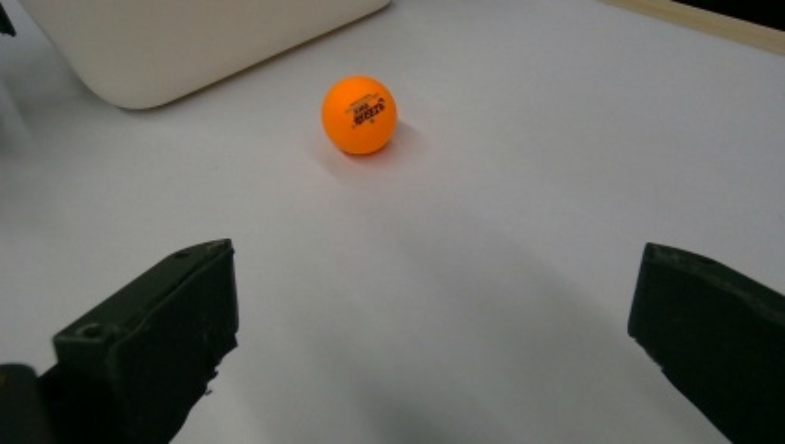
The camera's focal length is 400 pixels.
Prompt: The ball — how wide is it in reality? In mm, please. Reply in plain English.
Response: 37 mm or so.

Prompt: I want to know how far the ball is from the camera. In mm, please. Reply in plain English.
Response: Somewhere near 195 mm.

